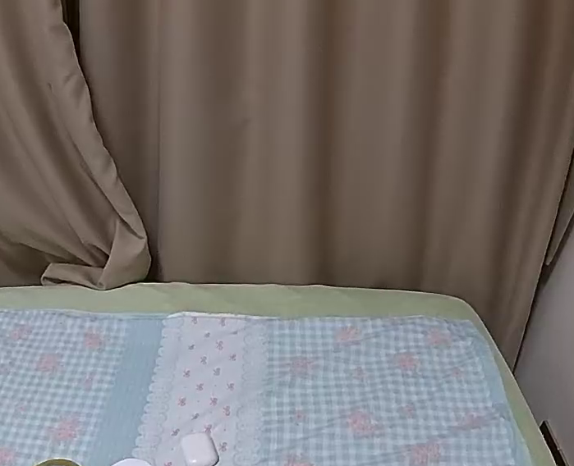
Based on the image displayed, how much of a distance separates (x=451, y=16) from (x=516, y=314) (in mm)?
613

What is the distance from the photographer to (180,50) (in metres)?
0.810

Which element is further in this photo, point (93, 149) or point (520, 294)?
point (520, 294)

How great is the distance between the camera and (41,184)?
88.4 centimetres

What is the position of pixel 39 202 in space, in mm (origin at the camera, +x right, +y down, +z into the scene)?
(-488, -82, 919)

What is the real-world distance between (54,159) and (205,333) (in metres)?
0.431

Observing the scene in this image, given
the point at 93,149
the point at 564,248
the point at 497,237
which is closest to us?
the point at 93,149

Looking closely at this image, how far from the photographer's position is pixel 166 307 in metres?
0.885

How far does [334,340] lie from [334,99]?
1.413ft

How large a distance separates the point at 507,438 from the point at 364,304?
37.2 centimetres

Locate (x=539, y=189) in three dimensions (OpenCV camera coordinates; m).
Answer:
(0.484, -0.105, 0.886)

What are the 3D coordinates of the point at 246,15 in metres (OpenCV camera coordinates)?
(-0.066, -0.382, 0.812)

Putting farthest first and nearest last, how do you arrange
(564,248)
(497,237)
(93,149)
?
(497,237), (564,248), (93,149)

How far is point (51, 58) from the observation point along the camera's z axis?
73.7cm

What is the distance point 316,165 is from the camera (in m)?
0.936

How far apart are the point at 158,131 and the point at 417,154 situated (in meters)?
0.484

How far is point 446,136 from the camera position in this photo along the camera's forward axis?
36.41 inches

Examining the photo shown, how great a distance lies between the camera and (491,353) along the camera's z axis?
78.3 cm

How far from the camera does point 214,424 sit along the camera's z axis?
2.146 ft

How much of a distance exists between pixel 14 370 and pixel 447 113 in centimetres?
89.4

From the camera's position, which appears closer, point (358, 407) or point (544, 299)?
point (358, 407)

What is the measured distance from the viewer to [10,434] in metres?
0.603
